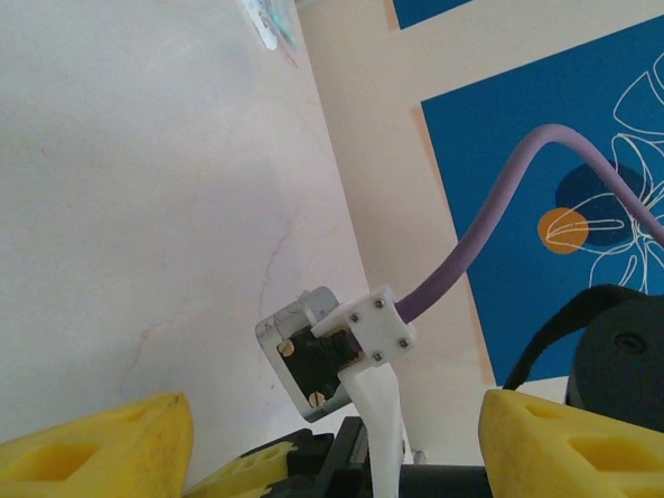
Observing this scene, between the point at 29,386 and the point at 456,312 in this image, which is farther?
the point at 456,312

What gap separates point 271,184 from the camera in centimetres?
38.8

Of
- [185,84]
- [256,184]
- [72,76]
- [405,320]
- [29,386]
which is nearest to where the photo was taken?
[405,320]

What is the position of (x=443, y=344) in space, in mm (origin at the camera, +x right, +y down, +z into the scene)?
(159, 135, 626)

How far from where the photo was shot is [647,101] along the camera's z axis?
54.8cm

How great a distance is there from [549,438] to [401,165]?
1.953 ft

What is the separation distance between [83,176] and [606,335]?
209mm

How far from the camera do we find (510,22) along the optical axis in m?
0.593

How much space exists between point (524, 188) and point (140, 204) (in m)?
0.514

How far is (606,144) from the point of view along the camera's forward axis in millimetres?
562

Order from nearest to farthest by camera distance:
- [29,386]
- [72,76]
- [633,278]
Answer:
[29,386] < [72,76] < [633,278]

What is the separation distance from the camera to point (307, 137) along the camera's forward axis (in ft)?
1.678

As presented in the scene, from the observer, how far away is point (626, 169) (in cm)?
55.6

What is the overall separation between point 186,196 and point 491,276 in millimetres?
463

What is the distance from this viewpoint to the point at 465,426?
24.37 inches

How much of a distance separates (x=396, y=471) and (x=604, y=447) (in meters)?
0.088

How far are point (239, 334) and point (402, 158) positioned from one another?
1.425ft

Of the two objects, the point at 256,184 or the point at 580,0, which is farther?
the point at 580,0

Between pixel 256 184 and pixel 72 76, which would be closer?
pixel 72 76

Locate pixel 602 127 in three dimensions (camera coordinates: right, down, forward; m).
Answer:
(0.348, -0.157, 0.563)

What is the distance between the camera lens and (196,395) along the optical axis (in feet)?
0.757

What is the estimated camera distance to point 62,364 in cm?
16.6

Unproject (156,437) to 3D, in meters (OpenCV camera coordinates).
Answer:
(-0.031, 0.033, 0.077)
